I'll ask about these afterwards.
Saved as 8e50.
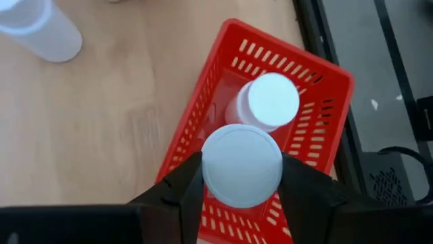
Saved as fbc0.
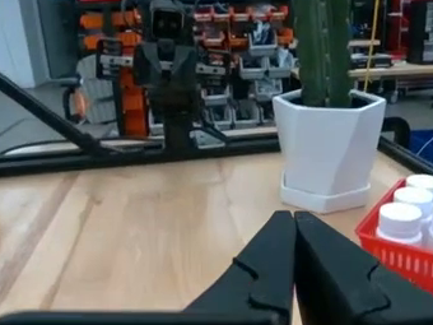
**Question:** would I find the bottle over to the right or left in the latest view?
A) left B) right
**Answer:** B

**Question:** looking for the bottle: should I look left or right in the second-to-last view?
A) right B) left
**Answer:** B

